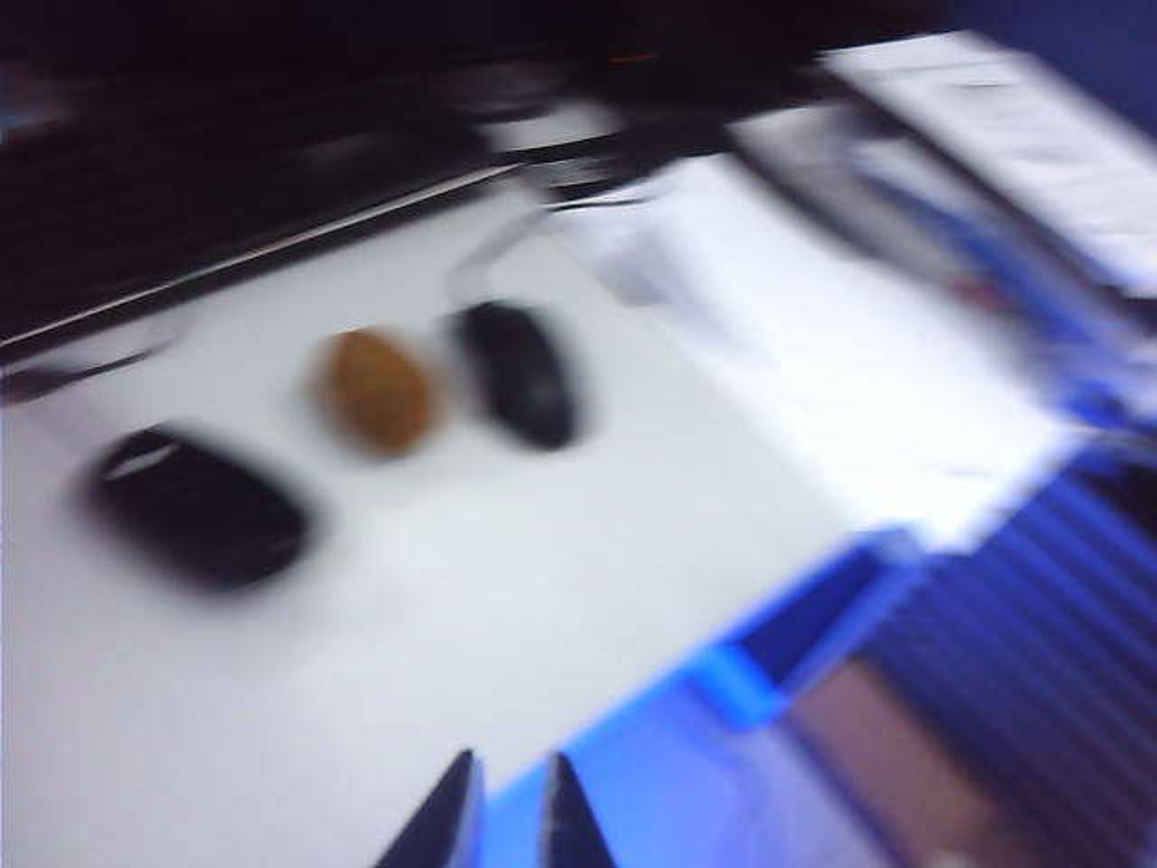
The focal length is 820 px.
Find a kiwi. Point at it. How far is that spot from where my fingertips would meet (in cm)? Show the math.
Where the fingertips would meet: at (513, 765), depth ≈ 9.5 cm
Kiwi: at (375, 389), depth ≈ 40.8 cm
Ahead = object depth - fingertip depth = 40.8 - 9.5 = 31.3 cm
Right of the fingertips ≈ -10.0 cm
Down from the fingertips ≈ -6.1 cm
Distance = √(ahead² + right² + down²) = √(31.3² + (-10.0)² + (-6.1)²) = 33.4 cm
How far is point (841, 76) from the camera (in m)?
0.902
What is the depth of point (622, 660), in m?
0.394
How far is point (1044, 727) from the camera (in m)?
1.121
